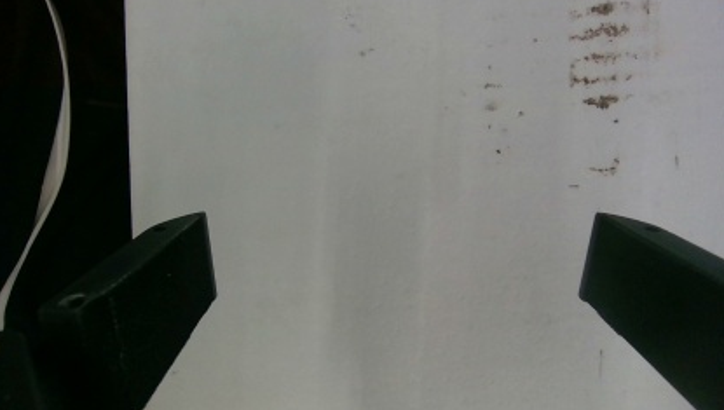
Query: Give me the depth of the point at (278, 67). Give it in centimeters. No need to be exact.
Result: Maybe 19 centimeters.
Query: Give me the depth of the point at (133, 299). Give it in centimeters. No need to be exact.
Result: Maybe 7 centimeters.
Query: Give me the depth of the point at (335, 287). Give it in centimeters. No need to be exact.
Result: Maybe 19 centimeters.
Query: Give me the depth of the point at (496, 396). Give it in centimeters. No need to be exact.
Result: Maybe 19 centimeters.
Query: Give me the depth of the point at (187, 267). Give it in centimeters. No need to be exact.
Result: Maybe 8 centimeters.
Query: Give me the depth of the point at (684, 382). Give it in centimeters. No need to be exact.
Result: Maybe 7 centimeters.
